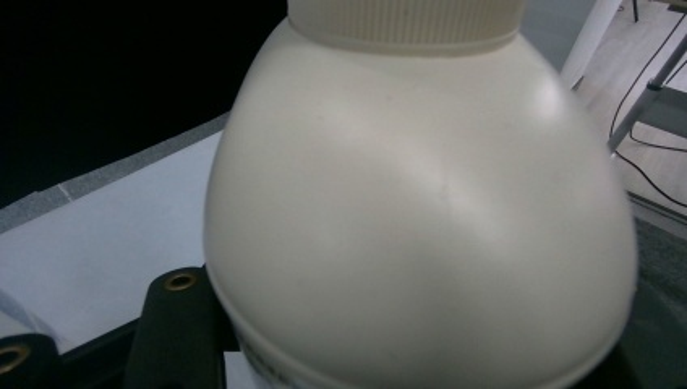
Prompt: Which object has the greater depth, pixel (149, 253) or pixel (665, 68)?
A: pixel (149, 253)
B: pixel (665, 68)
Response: B: pixel (665, 68)

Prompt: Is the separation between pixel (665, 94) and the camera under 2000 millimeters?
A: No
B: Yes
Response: B: Yes

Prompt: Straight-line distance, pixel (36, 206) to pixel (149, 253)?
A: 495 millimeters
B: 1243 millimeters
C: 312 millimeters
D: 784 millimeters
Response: B: 1243 millimeters

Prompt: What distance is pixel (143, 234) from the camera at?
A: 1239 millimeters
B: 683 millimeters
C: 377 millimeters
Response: C: 377 millimeters

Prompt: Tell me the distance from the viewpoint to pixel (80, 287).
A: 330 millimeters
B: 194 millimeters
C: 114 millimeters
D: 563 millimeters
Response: A: 330 millimeters

